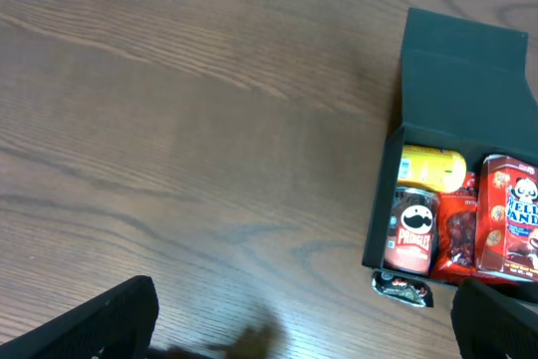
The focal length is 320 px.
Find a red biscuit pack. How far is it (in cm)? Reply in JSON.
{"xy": [506, 243], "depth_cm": 37.2}
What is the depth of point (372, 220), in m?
0.459
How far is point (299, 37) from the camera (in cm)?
51.4
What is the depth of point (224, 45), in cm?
50.8
